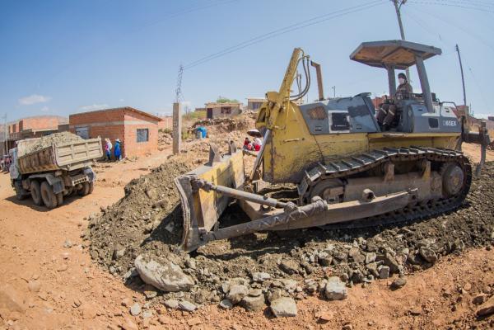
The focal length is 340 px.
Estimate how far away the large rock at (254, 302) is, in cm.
382.4
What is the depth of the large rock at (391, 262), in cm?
442.2
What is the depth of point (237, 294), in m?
3.904
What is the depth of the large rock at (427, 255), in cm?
451.6
